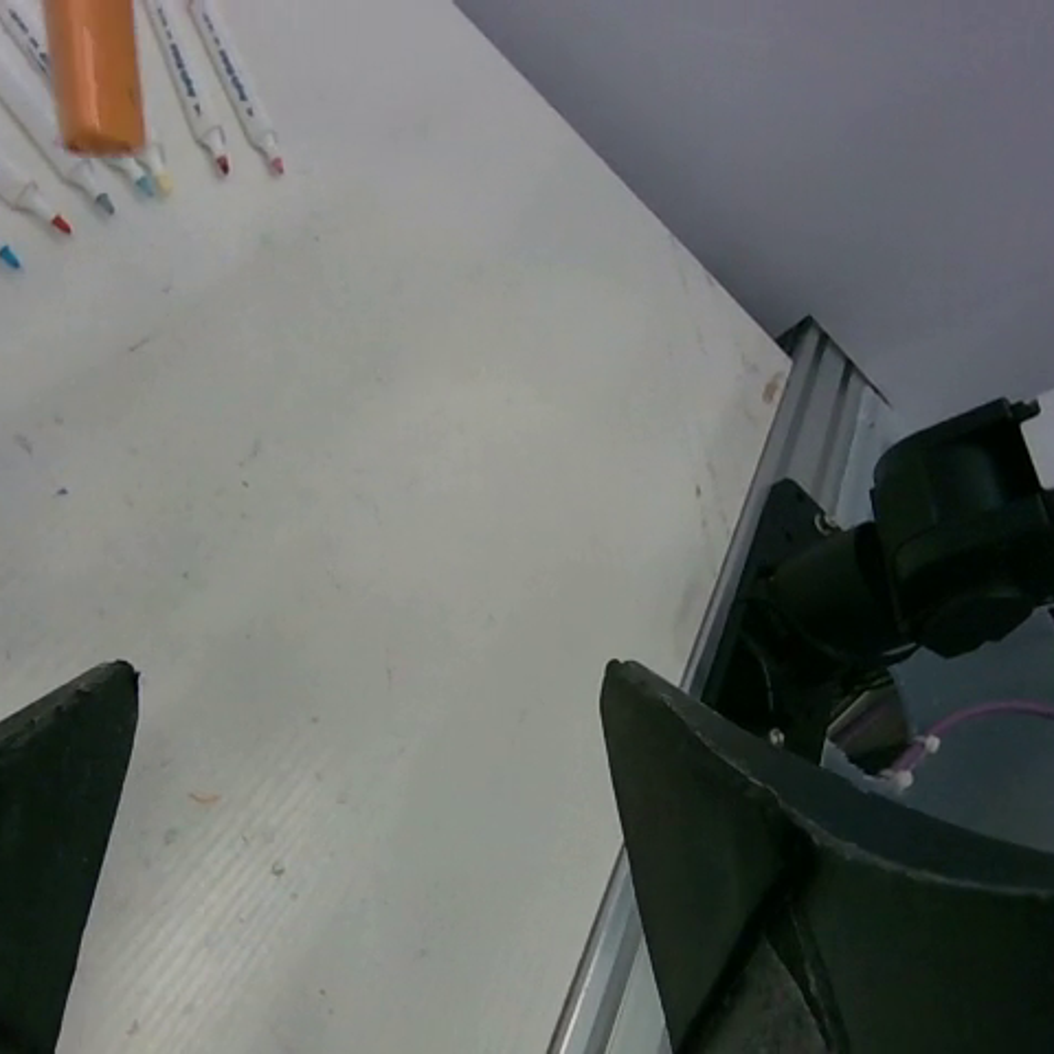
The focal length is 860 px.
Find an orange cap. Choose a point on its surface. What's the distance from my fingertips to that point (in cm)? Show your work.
Where the fingertips would meet: at (381, 675), depth ≈ 14.8 cm
Orange cap: at (95, 75), depth ≈ 11.5 cm
Ahead = object depth - fingertip depth = 11.5 - 14.8 = -3.3 cm
Right of the fingertips ≈ -3.7 cm
Down from the fingertips ≈ -8.6 cm
Distance = sqrt(ahead^2 + right^2 + down^2) = sqrt((-3.3)^2 + (-3.7)^2 + (-8.6)^2) = 9.9 cm
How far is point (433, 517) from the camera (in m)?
0.365
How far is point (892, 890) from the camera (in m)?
0.062
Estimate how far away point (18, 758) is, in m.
0.099
